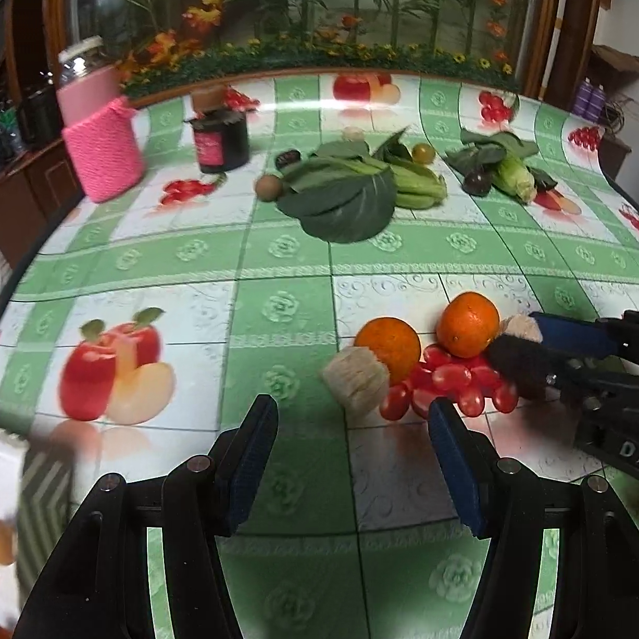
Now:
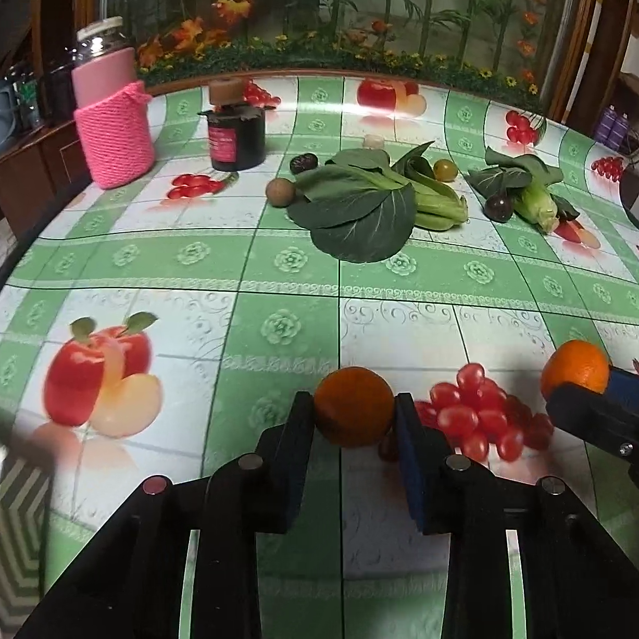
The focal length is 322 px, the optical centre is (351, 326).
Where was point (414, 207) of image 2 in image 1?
[394, 188]
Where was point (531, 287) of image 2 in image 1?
[514, 253]
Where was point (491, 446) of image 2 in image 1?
[487, 399]
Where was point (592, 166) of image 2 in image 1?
[569, 137]
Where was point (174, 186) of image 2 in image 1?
[166, 192]
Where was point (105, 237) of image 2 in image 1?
[106, 245]
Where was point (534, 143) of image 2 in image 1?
[509, 120]
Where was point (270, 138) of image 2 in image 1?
[253, 139]
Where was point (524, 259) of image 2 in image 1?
[505, 228]
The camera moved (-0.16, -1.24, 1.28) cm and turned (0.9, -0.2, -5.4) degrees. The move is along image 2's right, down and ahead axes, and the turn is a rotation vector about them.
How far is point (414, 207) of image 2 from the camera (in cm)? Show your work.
Same point in image 1: (394, 188)
Lens distortion: too large to triangulate
Depth by eye ≈ 20.0 cm
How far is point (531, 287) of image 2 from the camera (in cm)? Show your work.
Same point in image 1: (514, 253)
Lens distortion: too large to triangulate
Depth by eye ≈ 20.9 cm
